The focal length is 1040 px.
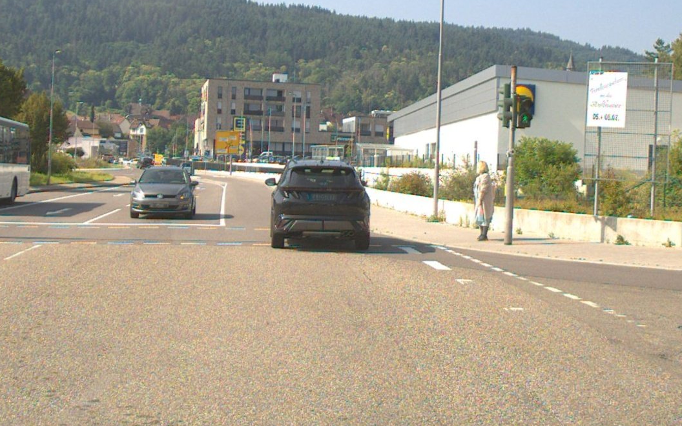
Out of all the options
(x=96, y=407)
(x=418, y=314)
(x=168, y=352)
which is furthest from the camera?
(x=418, y=314)

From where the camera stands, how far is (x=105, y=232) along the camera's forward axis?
2373 centimetres

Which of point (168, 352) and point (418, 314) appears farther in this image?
point (418, 314)

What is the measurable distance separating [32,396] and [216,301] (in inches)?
197

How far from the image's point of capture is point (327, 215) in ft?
61.6

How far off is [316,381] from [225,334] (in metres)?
2.32

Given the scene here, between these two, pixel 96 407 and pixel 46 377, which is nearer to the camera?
pixel 96 407

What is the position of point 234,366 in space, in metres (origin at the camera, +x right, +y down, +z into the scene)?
(-0.84, 1.14, 8.18)

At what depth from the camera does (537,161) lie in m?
57.2

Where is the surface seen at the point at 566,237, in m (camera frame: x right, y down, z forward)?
(4.92, 0.51, 22.85)

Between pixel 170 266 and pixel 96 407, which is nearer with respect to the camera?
pixel 96 407

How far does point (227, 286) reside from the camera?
13.4 meters

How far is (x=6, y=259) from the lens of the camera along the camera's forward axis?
16622 mm

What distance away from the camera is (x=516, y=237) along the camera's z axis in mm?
23354

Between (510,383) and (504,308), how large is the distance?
13.3 feet

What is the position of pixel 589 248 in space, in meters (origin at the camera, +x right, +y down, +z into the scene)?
(4.77, 0.64, 20.07)

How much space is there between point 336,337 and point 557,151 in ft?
161

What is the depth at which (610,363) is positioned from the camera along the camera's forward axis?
343 inches

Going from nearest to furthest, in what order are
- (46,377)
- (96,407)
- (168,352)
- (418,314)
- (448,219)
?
1. (96,407)
2. (46,377)
3. (168,352)
4. (418,314)
5. (448,219)

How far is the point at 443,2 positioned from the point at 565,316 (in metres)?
19.4

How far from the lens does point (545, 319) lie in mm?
10962

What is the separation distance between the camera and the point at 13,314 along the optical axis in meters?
10.7

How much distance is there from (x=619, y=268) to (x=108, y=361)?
10373mm
